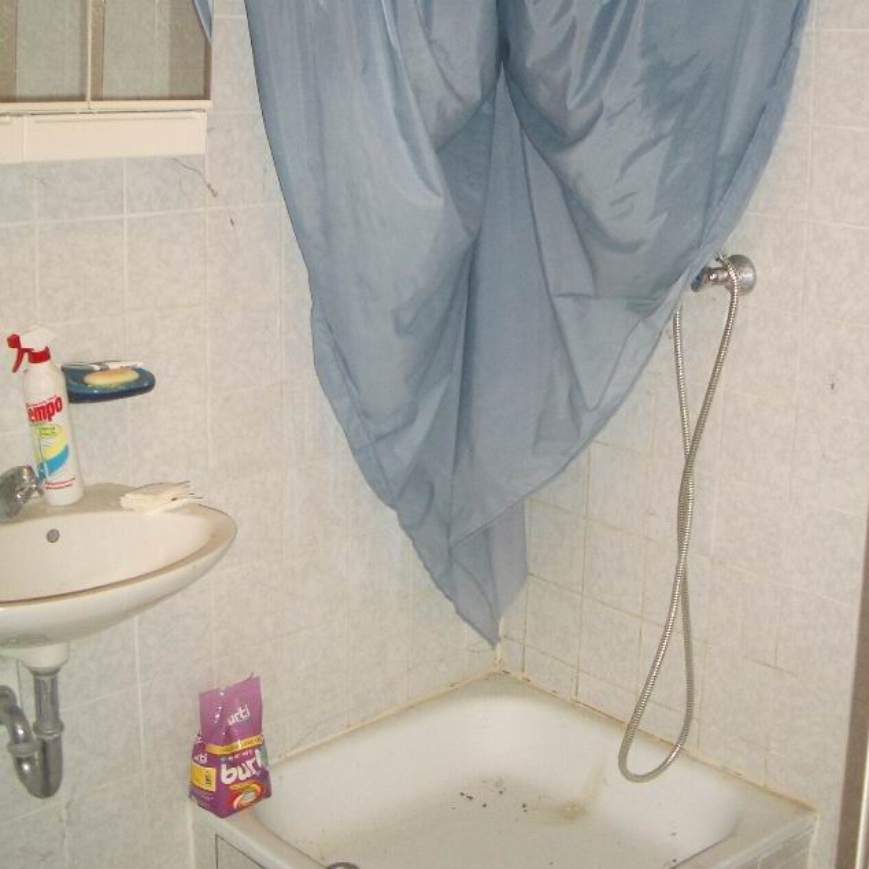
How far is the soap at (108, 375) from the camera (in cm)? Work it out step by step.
Opposite edges: (83, 381), (139, 373)
True size ~ 8.7 cm
Size in the image = sqrt((139 - 83)**2 + (381 - 373)**2) = 57 px
Focal length ~ 1420 px
Depth = focal length * true size / size in the image = 1420 * 8.7 / 57 = 216.7 cm
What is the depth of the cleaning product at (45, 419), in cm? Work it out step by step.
Opposite edges: (29, 332), (67, 506)
True size ~ 26.9 cm
Size in the image = sqrt((67 - 29)**2 + (506 - 332)**2) = 178 px
Depth = focal length * true size / size in the image = 1420 * 26.9 / 178 = 214.6 cm
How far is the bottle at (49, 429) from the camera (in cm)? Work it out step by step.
Opposite edges: (29, 331), (67, 506)
True size ~ 26.9 cm
Size in the image = sqrt((67 - 29)**2 + (506 - 331)**2) = 179 px
Depth = focal length * true size / size in the image = 1420 * 26.9 / 179 = 213.4 cm
